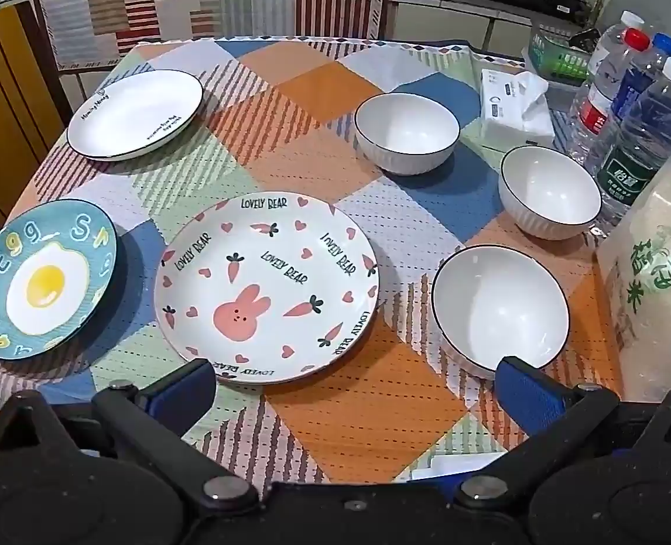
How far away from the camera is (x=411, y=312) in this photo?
1.282 feet

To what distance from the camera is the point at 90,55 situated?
4.593ft

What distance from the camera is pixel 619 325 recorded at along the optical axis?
33.3 centimetres

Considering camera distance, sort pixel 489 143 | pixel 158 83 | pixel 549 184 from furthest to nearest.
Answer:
pixel 158 83
pixel 489 143
pixel 549 184

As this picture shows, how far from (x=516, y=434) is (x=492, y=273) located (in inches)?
5.55

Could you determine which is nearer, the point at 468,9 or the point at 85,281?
the point at 85,281

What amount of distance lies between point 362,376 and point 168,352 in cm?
17.0

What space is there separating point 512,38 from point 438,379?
4.506 ft

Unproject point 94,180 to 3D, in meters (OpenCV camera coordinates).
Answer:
(-0.306, -0.115, 0.486)

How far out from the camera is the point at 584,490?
0.166 feet

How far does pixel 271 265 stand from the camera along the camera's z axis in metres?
0.409

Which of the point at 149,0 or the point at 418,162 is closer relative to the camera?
the point at 418,162

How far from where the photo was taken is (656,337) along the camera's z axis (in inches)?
10.87

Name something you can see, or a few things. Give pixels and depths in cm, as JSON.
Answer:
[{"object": "white plate", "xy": [134, 113], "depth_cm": 55.3}, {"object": "table", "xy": [372, 420], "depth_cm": 33.2}, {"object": "bunny plate", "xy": [266, 285], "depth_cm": 39.6}, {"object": "egg plate", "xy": [45, 280], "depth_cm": 39.1}]

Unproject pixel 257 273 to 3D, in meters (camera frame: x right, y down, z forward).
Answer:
(-0.073, 0.001, 0.404)

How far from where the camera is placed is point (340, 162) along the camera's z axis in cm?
50.3

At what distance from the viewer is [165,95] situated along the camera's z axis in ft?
1.854

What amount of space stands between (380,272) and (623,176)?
10.80 inches
